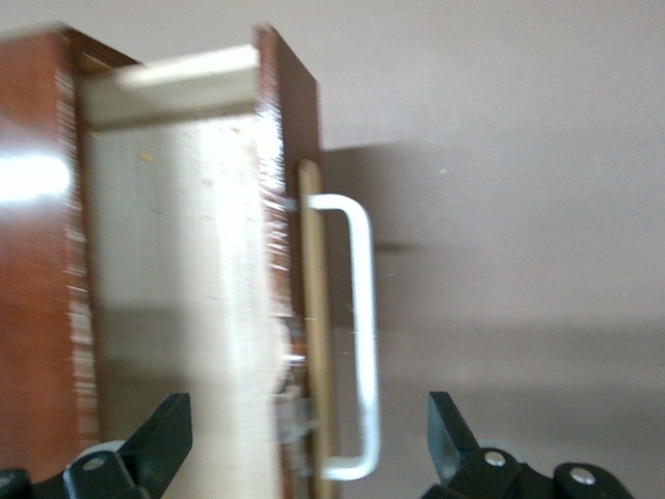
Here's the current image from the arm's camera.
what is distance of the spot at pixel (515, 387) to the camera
343 millimetres
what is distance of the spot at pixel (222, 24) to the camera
400 millimetres
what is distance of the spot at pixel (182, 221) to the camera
270 millimetres
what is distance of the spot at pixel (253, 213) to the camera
267 millimetres
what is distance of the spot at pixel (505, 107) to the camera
330 millimetres
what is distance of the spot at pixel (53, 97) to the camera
201 millimetres
